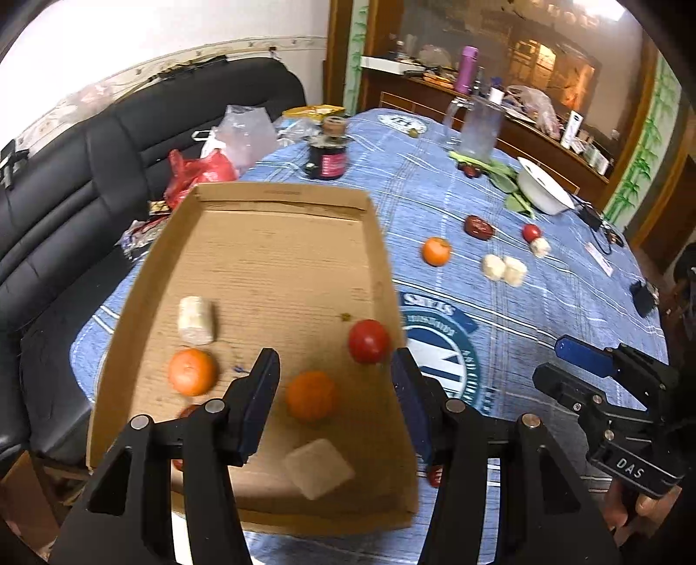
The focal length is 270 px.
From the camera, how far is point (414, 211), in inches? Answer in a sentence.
Point (414, 211) has a depth from the camera of 13.1 inches.
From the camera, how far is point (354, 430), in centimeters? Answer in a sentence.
Relative to the camera, point (354, 430) sits at a depth of 16.4 centimeters.
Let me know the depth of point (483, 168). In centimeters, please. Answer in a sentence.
Looking through the camera, point (483, 168) is about 44.8 centimeters away.
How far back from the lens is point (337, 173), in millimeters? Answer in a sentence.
From where the picture was taken, point (337, 173) is about 364 millimeters away.
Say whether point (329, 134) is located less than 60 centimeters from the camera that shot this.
Yep
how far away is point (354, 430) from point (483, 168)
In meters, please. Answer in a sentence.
Measured in 3D, the distance from point (483, 168) to point (354, 430) is 0.526 meters.
